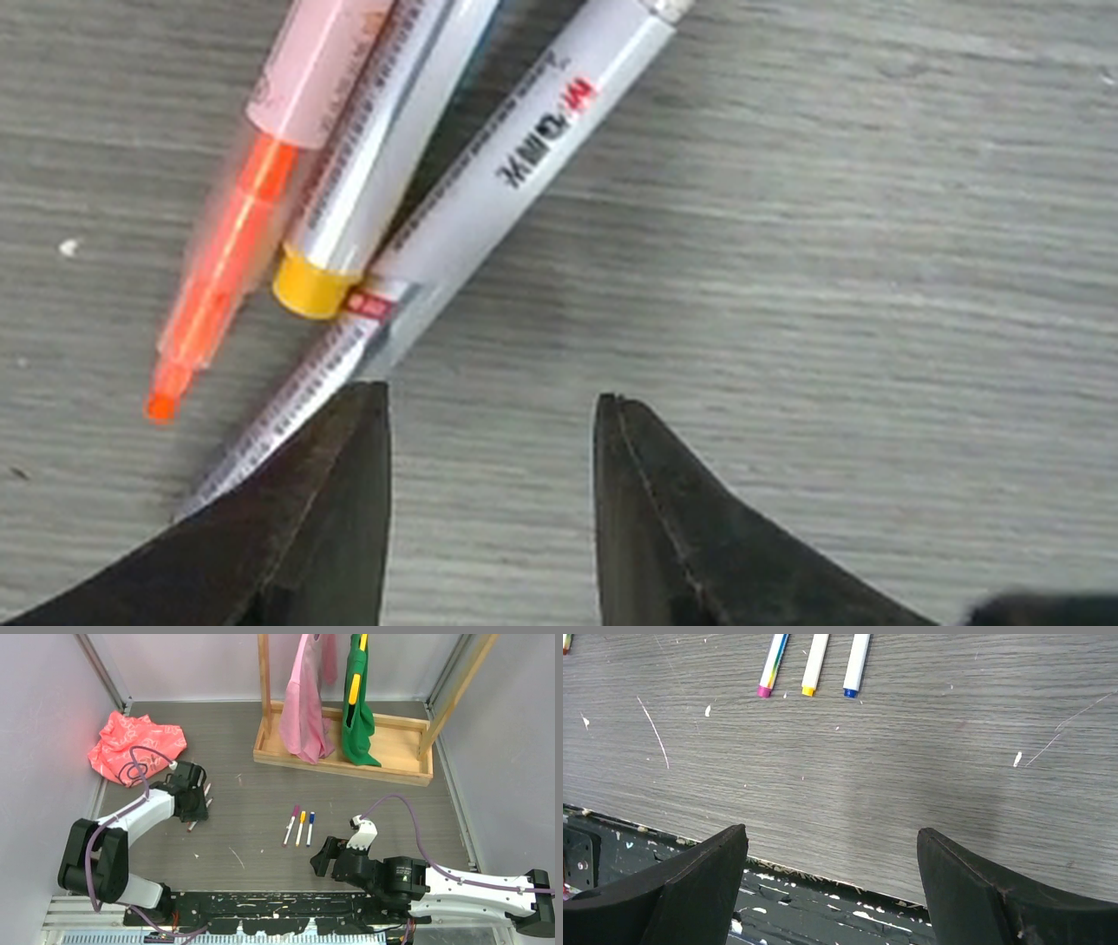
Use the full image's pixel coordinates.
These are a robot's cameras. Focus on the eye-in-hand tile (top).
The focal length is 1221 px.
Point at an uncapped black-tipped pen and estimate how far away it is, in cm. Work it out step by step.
Location: (598, 54)
Endpoints: (501, 106), (568, 162)
Apparent size = √((568 − 501)² + (162 − 106)²) = 87 px
True size ≈ 1.0 cm
Depth = focal length × true size / apparent size = 1221 × 1.0 / 87 = 14.0 cm
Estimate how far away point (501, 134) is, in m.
0.142
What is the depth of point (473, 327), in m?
0.162
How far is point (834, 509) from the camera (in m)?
0.181
